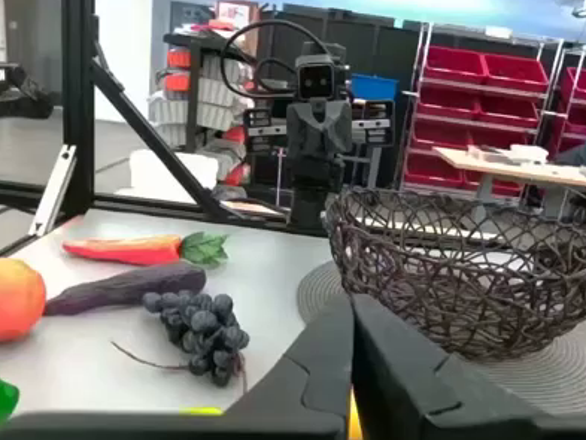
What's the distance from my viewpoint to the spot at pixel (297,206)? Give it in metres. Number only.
0.757

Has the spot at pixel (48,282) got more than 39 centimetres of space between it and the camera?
Yep.

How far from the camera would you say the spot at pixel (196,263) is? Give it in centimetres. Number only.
59.2

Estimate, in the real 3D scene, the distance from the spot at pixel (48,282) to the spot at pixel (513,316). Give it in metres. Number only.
0.464

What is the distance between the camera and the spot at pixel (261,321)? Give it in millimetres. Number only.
492

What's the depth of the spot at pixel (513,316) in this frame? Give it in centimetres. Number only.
40.2

